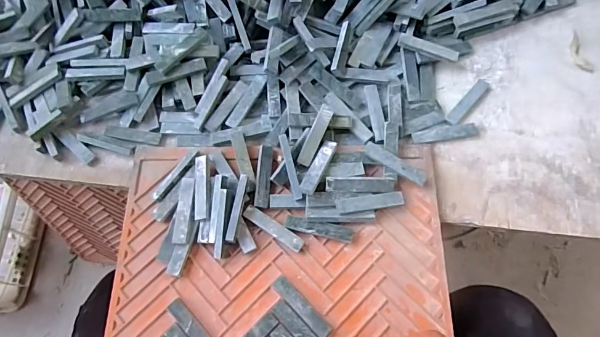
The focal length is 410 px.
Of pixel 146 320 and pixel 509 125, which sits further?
pixel 509 125

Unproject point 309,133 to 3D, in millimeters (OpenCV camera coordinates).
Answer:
(9, -34, 394)

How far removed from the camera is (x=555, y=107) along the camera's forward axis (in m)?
0.414

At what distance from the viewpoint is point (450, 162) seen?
1.318 ft

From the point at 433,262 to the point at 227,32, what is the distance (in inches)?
12.12

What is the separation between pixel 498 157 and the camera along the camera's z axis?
0.401m

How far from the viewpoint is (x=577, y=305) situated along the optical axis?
763 mm

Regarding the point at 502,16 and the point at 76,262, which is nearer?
the point at 502,16

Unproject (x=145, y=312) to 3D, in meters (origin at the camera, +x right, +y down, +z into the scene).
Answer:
(-0.138, 0.129, 0.360)

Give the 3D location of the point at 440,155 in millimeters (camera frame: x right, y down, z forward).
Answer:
(138, -13, 407)

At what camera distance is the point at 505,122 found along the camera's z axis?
414mm

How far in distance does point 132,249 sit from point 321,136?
0.682 feet

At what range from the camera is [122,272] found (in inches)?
14.48

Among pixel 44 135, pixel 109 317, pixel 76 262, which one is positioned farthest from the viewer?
pixel 76 262

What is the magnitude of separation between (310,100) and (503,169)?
0.650 ft

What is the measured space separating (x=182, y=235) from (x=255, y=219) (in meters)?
0.068

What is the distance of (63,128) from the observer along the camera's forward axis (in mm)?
410

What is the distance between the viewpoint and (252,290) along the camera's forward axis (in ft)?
1.202

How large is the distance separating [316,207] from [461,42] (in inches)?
9.43

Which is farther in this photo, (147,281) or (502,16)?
(502,16)

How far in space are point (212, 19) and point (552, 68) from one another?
0.357 metres

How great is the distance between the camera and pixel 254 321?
35.7 cm

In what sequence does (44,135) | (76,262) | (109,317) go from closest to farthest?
(109,317)
(44,135)
(76,262)
